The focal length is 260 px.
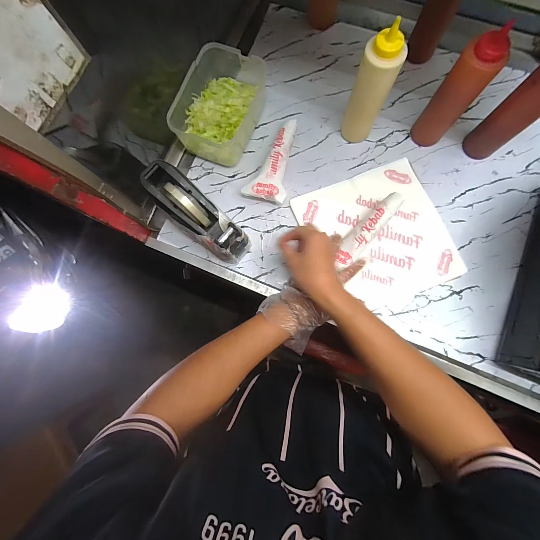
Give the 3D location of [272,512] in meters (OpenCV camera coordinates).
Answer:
(0.002, 0.196, 0.209)

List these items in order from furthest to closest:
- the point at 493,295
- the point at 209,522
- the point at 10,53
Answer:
1. the point at 493,295
2. the point at 10,53
3. the point at 209,522

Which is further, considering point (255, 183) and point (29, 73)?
point (255, 183)

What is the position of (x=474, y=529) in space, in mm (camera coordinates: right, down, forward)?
(149, 189, 189)

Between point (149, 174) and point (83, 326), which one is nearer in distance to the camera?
point (149, 174)

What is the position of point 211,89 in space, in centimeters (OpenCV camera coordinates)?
(-12.1, -37.2, 53.4)

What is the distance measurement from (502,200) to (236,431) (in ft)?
2.015

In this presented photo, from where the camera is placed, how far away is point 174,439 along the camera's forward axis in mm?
303

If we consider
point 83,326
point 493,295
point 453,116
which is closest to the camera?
point 453,116

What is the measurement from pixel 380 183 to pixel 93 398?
1.374 meters

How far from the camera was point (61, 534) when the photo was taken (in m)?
0.193

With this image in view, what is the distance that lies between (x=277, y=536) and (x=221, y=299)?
132.6 cm

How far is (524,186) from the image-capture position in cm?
50.1

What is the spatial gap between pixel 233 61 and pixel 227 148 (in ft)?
0.575

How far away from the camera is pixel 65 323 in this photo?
3.176 feet

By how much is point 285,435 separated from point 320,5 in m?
0.799

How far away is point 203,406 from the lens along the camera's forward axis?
338mm

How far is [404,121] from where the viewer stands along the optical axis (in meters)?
0.532

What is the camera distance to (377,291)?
0.484m

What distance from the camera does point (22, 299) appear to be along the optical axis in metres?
0.804

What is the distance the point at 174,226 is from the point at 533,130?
73.5 centimetres

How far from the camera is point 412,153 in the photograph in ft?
1.721

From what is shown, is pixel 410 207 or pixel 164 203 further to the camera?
pixel 410 207
